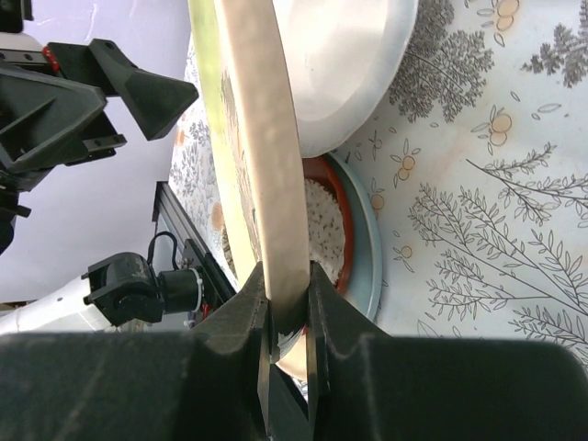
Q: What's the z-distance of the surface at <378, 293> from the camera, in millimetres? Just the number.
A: 249
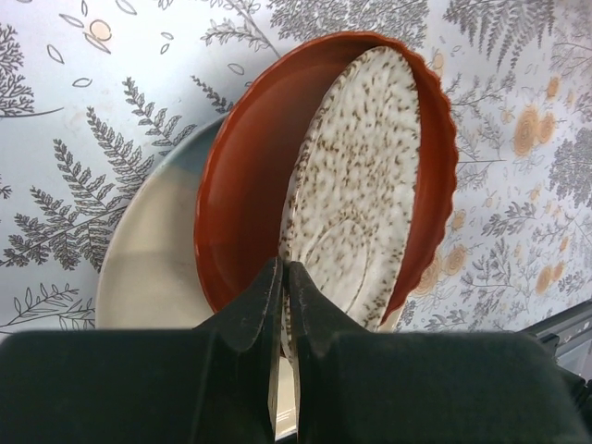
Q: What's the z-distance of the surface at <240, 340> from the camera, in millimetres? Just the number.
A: 70
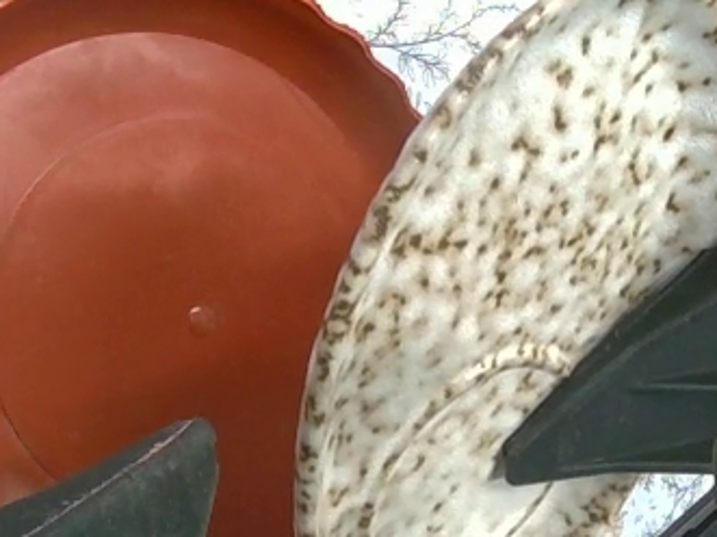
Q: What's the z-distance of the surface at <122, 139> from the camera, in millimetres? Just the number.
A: 219
